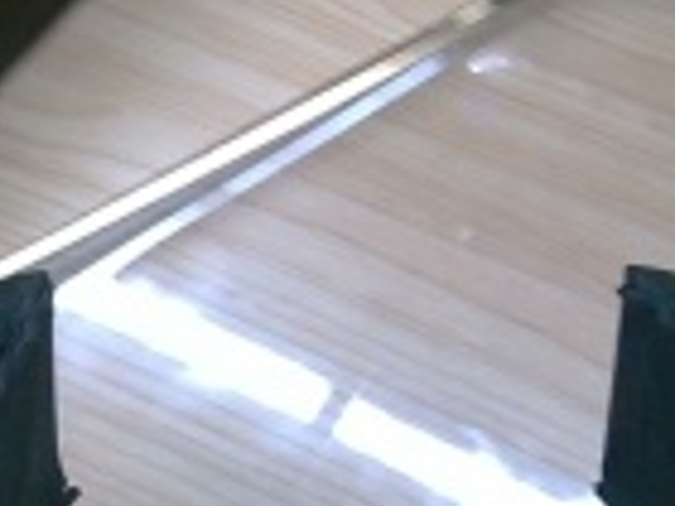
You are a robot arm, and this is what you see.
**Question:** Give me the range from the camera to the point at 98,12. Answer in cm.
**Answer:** Looks like 24.0 cm.

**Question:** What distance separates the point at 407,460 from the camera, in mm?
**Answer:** 179 mm or so.

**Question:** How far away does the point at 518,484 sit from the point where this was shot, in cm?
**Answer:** 17.7 cm.

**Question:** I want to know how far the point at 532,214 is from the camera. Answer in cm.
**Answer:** Estimated at 20.9 cm.

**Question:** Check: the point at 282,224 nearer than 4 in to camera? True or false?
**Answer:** false

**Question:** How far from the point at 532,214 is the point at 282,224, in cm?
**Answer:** 4.9 cm or so.

